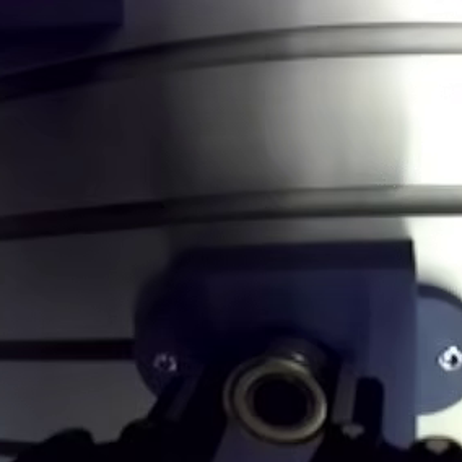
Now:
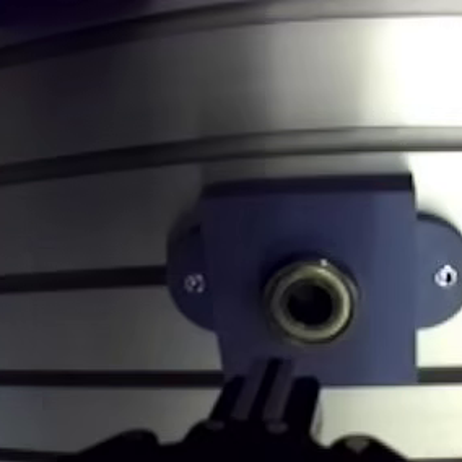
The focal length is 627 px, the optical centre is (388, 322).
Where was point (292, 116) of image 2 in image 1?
[276, 174]
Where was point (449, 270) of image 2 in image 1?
[455, 352]
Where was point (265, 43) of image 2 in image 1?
[248, 87]
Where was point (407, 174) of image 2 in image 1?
[408, 242]
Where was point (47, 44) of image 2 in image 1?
[0, 87]
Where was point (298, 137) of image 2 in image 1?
[284, 197]
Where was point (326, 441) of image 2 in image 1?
out of view
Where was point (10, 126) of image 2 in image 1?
out of view
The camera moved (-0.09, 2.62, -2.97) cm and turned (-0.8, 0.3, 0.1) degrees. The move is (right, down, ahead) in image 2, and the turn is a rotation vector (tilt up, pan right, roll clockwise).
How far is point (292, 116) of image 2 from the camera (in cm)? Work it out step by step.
Same point in image 1: (276, 174)
Lens distortion: too large to triangulate
Depth by eye ≈ 21.5 cm
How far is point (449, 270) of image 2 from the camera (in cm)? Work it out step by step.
Same point in image 1: (455, 352)
Lens distortion: small
Without the rotation = (455, 352) rotated by (0.8, -0.3, -0.1) degrees = (452, 343)
Shift in y = 343 − 270 = 73 px
Pixels from centre = 343 − 322 = 21 px
Depth = (focal length × move down − pixels from centre × move ahead) ÷ shift = (627 × 2.62 − 21 × (-2.97)) ÷ 73 = (1642.74 − (-62.37)) ÷ 73 = 1705.11 ÷ 73 = 23.4 cm
